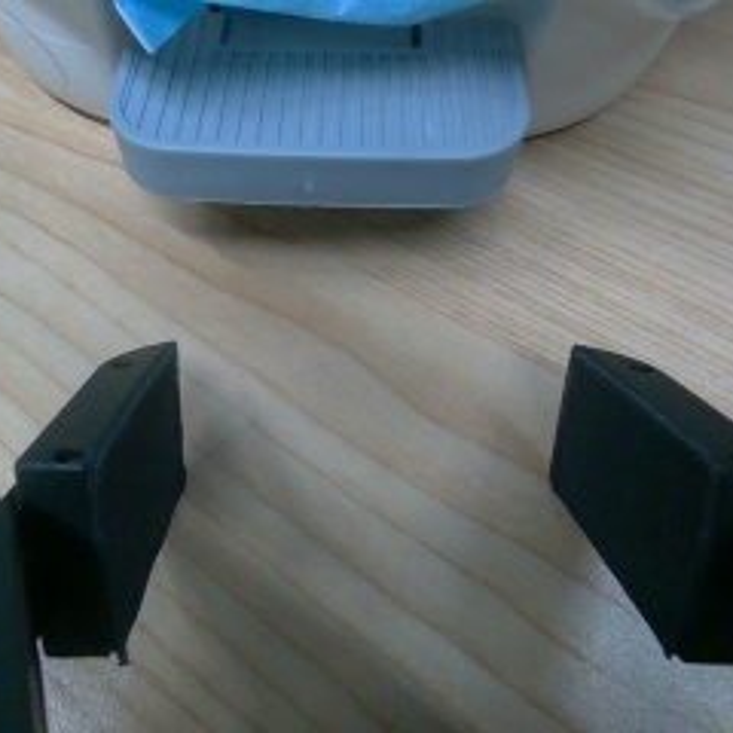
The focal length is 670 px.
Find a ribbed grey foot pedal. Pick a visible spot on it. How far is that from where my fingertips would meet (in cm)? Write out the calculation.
Where the fingertips would meet: at (356, 404), depth: about 11.2 cm
Ribbed grey foot pedal: at (279, 111), depth: about 10.7 cm
Ahead = object depth - fingertip depth = 10.7 - 11.2 = -0.5 cm
Right of the fingertips: about -1.3 cm
Down from the fingertips: about -4.7 cm
Distance = sqrt(ahead^2 + right^2 + down^2) = sqrt((-0.5)^2 + (-1.3)^2 + (-4.7)^2) = 4.9 cm
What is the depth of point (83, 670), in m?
0.094
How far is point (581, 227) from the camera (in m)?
0.133
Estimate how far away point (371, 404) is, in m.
0.114
